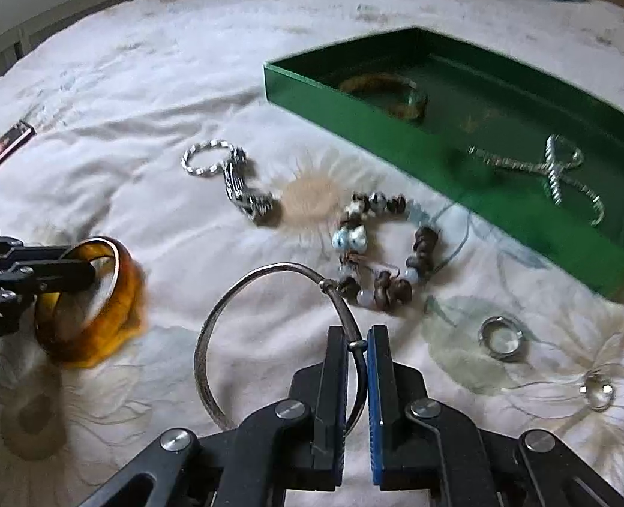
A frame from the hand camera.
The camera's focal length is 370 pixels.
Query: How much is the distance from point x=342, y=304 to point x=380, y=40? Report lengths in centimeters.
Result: 32.8 centimeters
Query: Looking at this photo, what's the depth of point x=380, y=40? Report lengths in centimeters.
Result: 34.4 centimeters
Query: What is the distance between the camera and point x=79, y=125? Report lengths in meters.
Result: 0.308 meters
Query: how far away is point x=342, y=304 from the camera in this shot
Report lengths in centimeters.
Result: 13.4 centimeters
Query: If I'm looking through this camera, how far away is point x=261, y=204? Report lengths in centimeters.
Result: 20.7 centimeters
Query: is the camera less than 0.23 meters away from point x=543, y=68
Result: no
